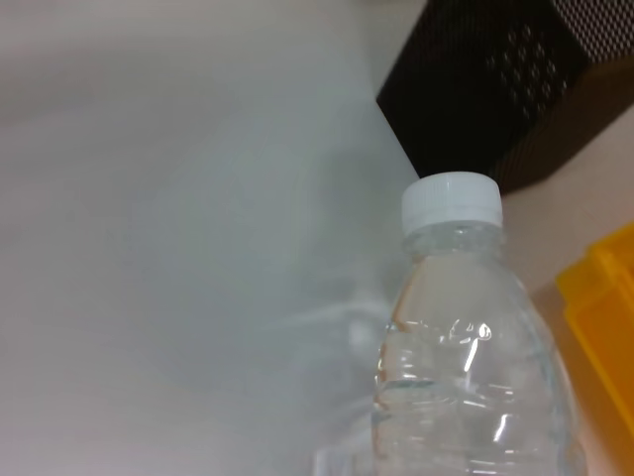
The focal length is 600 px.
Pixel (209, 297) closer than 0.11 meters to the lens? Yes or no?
no

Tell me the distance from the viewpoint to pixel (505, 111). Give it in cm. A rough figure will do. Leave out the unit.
23

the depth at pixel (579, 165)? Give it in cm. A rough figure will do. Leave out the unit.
32

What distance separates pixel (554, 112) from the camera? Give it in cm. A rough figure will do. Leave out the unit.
22

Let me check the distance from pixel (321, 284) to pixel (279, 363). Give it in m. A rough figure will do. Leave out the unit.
0.04

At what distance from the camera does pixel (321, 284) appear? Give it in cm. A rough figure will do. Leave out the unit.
26

